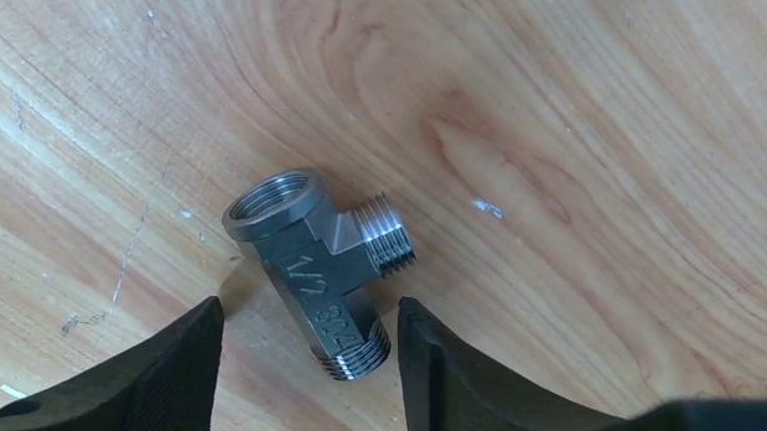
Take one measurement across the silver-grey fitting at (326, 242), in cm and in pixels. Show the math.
Real size ≈ 4.4 cm
Endpoints: (278, 174), (379, 317)
Size in the image = sqrt((379 - 278)^2 + (317 - 174)^2) = 175 px
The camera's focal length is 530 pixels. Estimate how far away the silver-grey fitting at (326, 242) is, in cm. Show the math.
Depth = focal length * real size / size in the image = 530 * 4.4 / 175 = 13.3 cm
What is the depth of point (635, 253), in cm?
14.9
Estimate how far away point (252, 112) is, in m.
0.13
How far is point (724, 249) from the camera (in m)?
0.15
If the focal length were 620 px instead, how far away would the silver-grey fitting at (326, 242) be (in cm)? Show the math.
Depth = focal length * real size / size in the image = 620 * 4.4 / 175 = 15.6 cm
